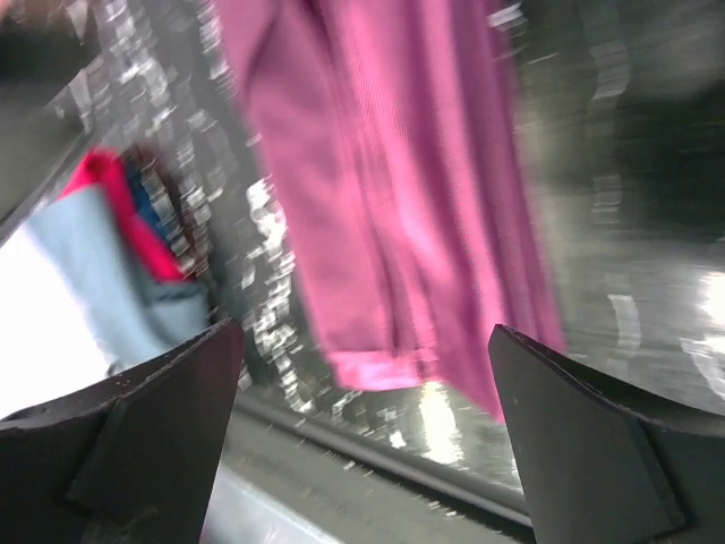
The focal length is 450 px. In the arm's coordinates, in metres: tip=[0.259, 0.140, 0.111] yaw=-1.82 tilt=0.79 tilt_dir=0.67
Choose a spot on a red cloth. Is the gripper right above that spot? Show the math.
Red cloth: at (102, 167)
Spot straight below the gripper: (483, 253)
Offset right in the image ~ -0.383 m
Offset up in the image ~ 0.004 m
Image right, in the arm's axes = (cos(yaw), sin(yaw)) = (cos(-1.82), sin(-1.82)) = (-0.247, -0.969)
Image up, in the arm's axes = (-sin(yaw), cos(yaw)) = (0.969, -0.247)
Move = offset right * image right + offset up * image up = -0.383 * (-0.247, -0.969) + 0.004 * (0.969, -0.247) = (0.098, 0.370) m
Goal = tip + move = (0.259, 0.140) + (0.098, 0.370) = (0.357, 0.510) m
Length of the move = sqrt(0.098**2 + 0.370**2) = 0.383 m
Lined up (within 0.02 m)? 0.383 >= 0.02, so no
